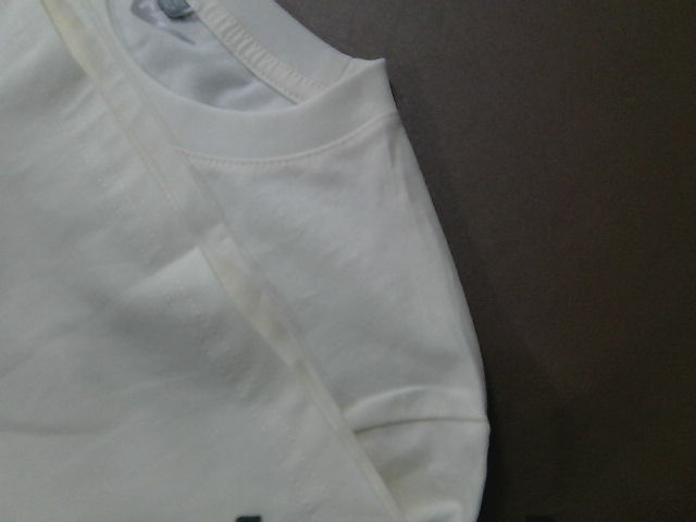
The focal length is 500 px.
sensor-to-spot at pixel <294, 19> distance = 206 mm
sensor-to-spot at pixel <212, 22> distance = 210 mm
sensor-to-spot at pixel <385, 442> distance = 167 mm
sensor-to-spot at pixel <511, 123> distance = 185 mm
